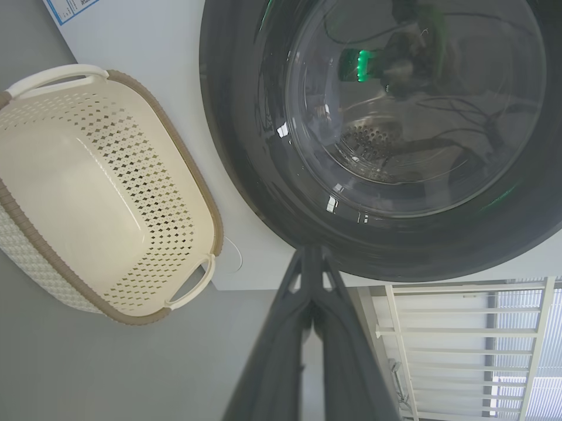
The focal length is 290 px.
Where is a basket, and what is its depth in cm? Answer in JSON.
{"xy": [81, 189], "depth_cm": 40.9}
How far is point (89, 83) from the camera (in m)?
0.322
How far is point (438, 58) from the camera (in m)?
0.314
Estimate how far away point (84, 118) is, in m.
0.390
